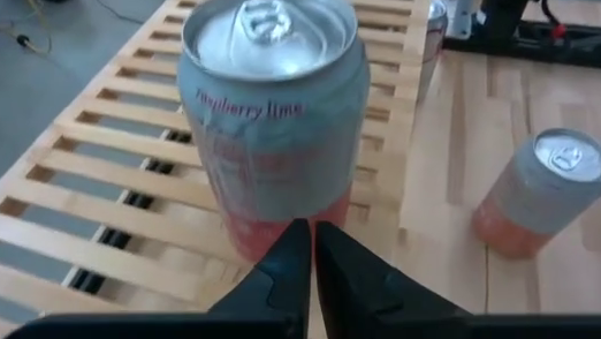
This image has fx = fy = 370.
farther from camera: point (400, 143) or the can at (278, 150)? Answer: point (400, 143)
Depth of point (333, 313) from the viewer in inches? Answer: 3 inches
Any idea how far point (360, 107) is from point (250, 243) in inches? Answer: 3 inches
